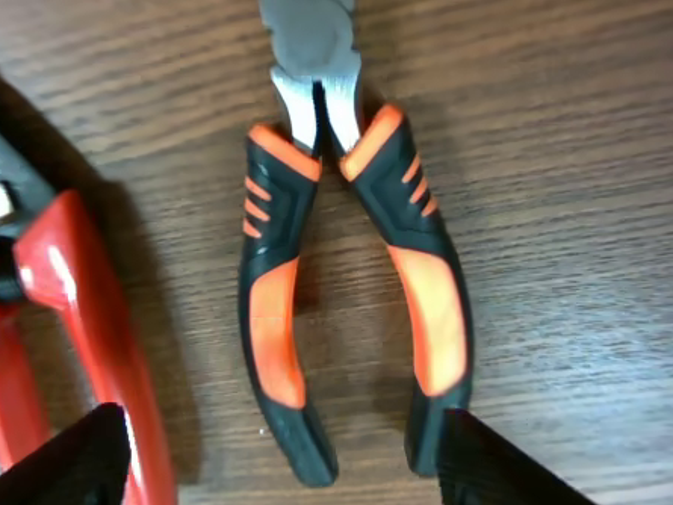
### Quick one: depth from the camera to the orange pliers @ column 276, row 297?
109 mm

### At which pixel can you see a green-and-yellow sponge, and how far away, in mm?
The camera can't see the green-and-yellow sponge from here.

